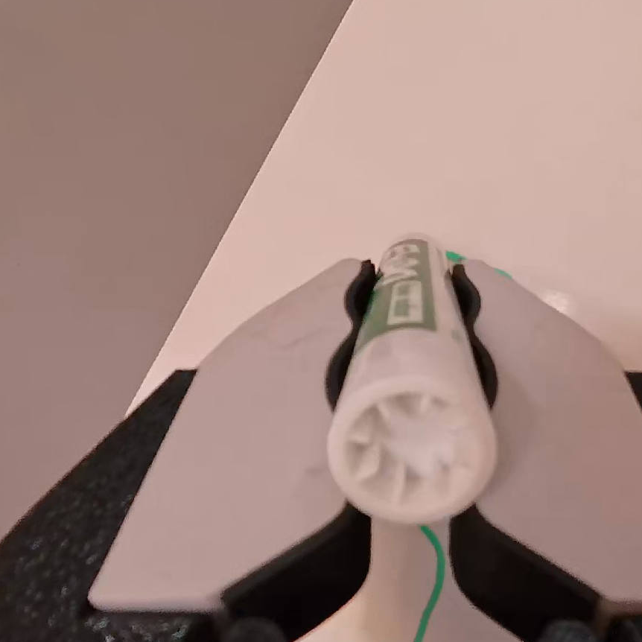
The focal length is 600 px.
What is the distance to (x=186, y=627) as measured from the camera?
0.06 m

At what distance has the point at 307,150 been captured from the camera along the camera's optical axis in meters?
0.19

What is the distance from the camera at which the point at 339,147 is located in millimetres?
190

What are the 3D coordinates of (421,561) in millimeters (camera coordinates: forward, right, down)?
(162, 29, 66)

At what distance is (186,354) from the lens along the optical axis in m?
0.19

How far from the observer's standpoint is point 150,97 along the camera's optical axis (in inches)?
8.30

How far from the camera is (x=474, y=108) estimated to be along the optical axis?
0.18 m

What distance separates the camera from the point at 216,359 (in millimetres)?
100

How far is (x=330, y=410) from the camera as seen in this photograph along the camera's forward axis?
0.09 metres

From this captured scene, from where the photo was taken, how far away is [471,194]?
6.94 inches
